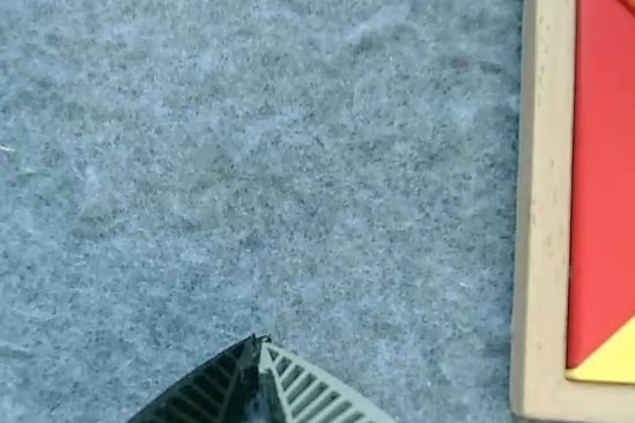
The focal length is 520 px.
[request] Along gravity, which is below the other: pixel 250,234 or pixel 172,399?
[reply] pixel 250,234
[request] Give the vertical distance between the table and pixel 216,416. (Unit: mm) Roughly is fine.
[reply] 29 millimetres
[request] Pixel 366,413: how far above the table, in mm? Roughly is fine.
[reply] 33 millimetres
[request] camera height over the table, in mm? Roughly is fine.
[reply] 134 millimetres
